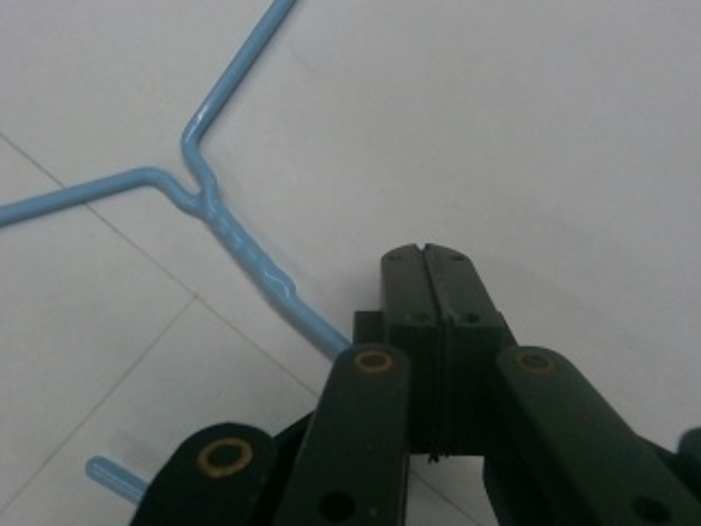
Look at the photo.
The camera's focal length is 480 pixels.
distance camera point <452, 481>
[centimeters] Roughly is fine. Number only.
10
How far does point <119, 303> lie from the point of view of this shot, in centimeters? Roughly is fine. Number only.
12
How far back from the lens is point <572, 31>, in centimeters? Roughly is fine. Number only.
14
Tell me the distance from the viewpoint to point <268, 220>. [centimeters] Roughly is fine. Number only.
13
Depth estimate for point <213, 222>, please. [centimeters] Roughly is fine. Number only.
13
